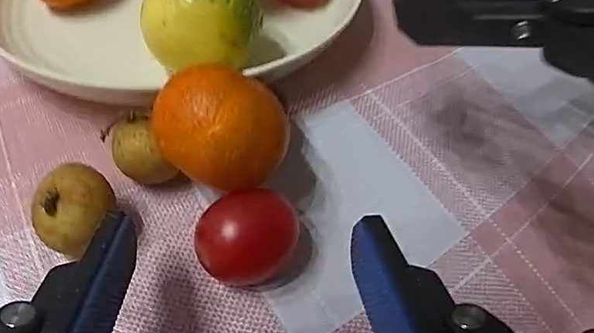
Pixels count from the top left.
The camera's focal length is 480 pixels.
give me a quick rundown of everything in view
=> A pink and white checked cloth covers the table, with a red tomato, an orange fruit and two small brownish fruits lying on it. A pale plate at the top holds a yellow-green fruit and parts of other orange and red items. Dark gripper fingers with blue surfaces come in from the bottom edge, and another dark object is at the top right.
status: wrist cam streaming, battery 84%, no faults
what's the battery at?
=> The battery is at 84%.
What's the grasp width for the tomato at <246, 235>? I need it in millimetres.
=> 40 mm
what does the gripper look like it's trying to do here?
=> It seems to be lining up to grasp the red tomato.
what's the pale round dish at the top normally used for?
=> Holding or serving food
